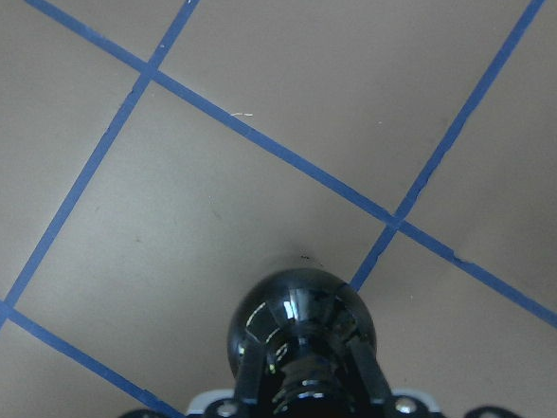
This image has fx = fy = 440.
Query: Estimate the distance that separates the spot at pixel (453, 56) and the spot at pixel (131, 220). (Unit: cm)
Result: 30.0 centimeters
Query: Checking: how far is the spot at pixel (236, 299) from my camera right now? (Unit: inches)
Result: 14.5 inches
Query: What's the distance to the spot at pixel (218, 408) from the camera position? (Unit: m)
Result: 0.112 meters
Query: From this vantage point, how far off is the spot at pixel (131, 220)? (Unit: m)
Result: 0.370 meters
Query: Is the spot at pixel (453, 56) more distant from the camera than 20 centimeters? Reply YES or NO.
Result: YES
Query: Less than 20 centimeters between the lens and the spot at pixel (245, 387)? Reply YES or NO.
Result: YES
